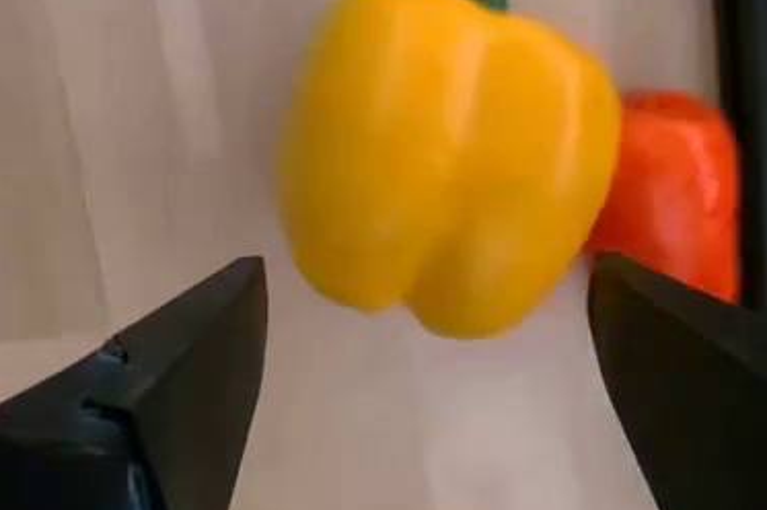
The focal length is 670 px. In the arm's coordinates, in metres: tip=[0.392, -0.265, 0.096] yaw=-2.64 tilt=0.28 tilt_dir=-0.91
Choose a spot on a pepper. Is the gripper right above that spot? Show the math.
Pepper: pixel (451, 184)
Spot straight below the gripper: (414, 268)
Gap right in the image ≈ 0.007 m
Gap up in the image ≈ 0.018 m
Image right, in the arm's axes = (cos(yaw), sin(yaw)) = (cos(-2.64), sin(-2.64)) = (-0.877, -0.481)
Image up, in the arm's axes = (-sin(yaw), cos(yaw)) = (0.481, -0.877)
Move = gap right × image right + gap up × image up = 0.007 × (-0.877, -0.481) + 0.018 × (0.481, -0.877) = (0.003, -0.019) m
Target = tip + move = (0.392, -0.265) + (0.003, -0.019) = (0.395, -0.284) m
Distance to move = √(0.003² + (-0.019)²) = 0.019 m
Lined up (within 0.02 m)? 0.019 < 0.02, so yes
